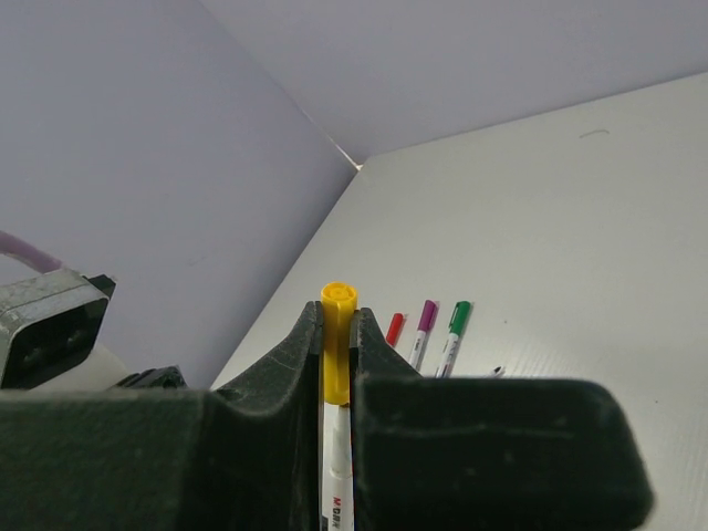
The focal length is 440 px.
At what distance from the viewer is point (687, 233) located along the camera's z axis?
365mm

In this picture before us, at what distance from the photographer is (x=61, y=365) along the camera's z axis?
0.183 meters

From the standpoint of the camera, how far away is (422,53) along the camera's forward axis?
0.638 metres

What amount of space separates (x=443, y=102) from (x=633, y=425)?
54.7 cm

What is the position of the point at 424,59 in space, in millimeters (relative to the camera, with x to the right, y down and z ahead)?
(92, -302, 643)

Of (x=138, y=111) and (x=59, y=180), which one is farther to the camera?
(x=138, y=111)

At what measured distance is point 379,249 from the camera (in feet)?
2.203

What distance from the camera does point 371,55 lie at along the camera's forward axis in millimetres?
690

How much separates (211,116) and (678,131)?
0.705 meters

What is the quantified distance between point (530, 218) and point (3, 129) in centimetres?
72.7

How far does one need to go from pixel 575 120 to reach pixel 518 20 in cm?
14.4

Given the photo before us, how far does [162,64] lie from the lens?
2.414ft

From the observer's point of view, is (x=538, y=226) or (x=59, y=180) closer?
(x=538, y=226)

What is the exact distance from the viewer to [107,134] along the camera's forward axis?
0.691 meters

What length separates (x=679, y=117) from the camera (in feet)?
1.471

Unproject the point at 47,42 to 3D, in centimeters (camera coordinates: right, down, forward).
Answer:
(-46.9, -32.7, 64.0)

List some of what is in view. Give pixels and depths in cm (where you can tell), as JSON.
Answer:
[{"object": "pen", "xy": [335, 470]}, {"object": "yellow cap", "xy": [337, 337], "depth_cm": 13.8}]

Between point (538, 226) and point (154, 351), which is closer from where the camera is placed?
point (538, 226)
